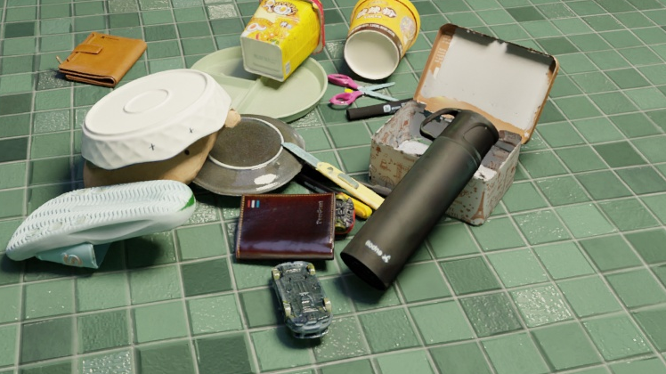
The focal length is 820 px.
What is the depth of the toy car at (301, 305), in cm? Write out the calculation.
Endpoints: (291, 261), (315, 339)
Actual size ≈ 9.3 cm
Apparent size = √((315 - 291)² + (339 - 261)²) = 82 px
Depth = focal length × actual size / apparent size = 820 × 9.3 / 82 = 93.0 cm
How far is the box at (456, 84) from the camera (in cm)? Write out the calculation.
Endpoints: (519, 44), (447, 215)
Actual size ≈ 25.7 cm
Apparent size = √((519 - 447)² + (215 - 44)²) = 186 px
Depth = focal length × actual size / apparent size = 820 × 25.7 / 186 = 113.3 cm
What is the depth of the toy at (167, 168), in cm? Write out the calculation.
Endpoints: (82, 179), (240, 121)
Actual size ≈ 22.1 cm
Apparent size = √((240 - 82)² + (179 - 121)²) = 168 px
Depth = focal length × actual size / apparent size = 820 × 22.1 / 168 = 107.9 cm
